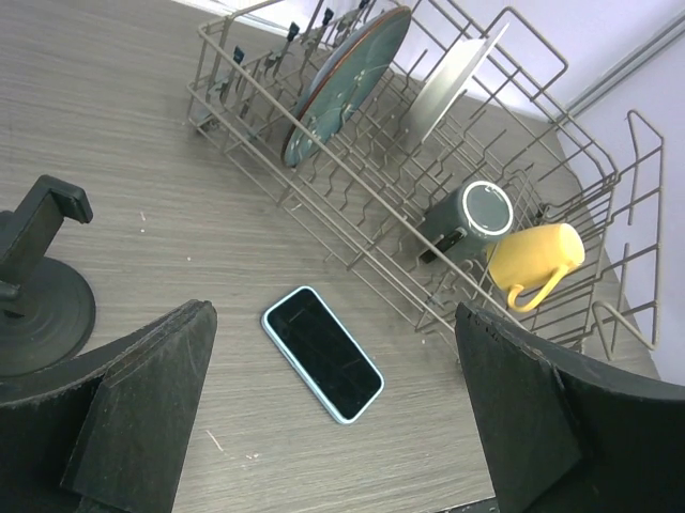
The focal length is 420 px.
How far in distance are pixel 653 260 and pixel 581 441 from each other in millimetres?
911

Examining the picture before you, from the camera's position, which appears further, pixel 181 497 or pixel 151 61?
pixel 151 61

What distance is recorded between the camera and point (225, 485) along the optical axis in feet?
1.24

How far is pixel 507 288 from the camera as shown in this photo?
57.6cm

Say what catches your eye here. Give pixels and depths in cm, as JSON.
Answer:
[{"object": "phone stand", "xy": [37, 289], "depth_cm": 36.1}]

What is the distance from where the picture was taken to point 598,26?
79.2 cm

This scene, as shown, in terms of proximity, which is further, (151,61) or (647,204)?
(647,204)

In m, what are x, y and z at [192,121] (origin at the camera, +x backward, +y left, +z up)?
(-0.483, 0.175, 0.159)

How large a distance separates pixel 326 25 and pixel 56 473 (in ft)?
2.04

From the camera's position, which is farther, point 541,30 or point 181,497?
point 541,30

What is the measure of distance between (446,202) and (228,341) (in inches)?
12.03

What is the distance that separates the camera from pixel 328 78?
0.37 m

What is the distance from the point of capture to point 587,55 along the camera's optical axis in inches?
33.57

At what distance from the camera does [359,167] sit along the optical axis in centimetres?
60.2

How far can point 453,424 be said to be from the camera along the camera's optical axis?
51.2cm

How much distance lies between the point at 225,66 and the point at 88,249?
330mm

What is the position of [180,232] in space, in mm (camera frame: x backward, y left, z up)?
(-461, 179, 29)

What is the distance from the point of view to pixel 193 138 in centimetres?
51.9
